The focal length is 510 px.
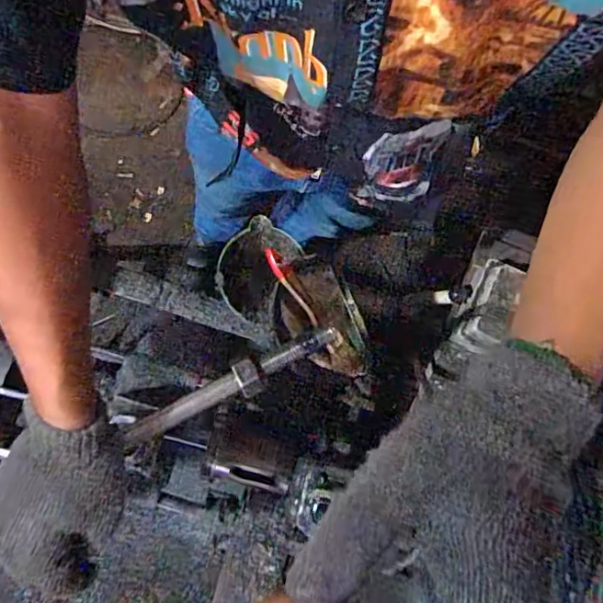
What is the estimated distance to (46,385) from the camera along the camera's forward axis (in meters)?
0.345

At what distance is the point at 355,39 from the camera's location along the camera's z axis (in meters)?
0.262

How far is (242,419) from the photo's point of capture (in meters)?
0.604

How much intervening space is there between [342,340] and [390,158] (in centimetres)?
24.2

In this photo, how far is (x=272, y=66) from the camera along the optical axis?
312 millimetres

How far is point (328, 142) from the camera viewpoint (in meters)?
0.433

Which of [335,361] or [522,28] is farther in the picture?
[335,361]

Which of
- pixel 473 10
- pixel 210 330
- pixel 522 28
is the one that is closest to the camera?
pixel 473 10

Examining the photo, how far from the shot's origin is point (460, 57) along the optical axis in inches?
10.88

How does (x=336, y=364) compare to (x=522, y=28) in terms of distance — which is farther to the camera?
(x=336, y=364)

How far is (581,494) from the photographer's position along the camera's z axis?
0.685m

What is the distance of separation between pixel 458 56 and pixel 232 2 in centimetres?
12.8

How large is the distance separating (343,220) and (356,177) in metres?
0.314

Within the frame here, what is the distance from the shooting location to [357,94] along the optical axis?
29.8 cm

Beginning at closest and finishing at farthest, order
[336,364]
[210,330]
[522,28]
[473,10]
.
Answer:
1. [473,10]
2. [522,28]
3. [336,364]
4. [210,330]

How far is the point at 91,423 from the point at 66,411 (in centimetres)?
2.2

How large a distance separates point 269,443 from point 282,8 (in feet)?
1.521

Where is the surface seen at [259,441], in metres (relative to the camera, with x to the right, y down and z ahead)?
(-0.049, 0.154, 0.599)

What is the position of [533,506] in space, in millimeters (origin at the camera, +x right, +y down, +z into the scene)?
(298, 260, 726)

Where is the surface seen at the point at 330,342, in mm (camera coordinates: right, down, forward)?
(33, 45, 629)

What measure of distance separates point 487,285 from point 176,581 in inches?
40.30

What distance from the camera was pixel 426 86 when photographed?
0.308 meters
